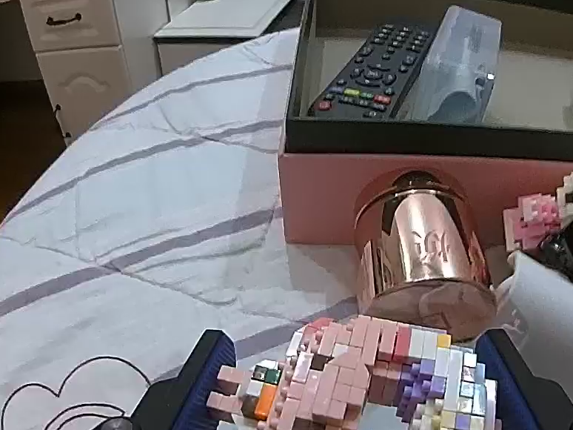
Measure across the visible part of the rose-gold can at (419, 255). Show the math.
Actual span ≈ 4.1 cm
Endpoints: (361, 259), (482, 252)
Apparent span = √((482 − 361)² + (259 − 252)²) = 121 px
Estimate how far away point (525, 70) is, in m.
0.319
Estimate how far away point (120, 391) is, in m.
0.134
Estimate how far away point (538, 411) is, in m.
0.077
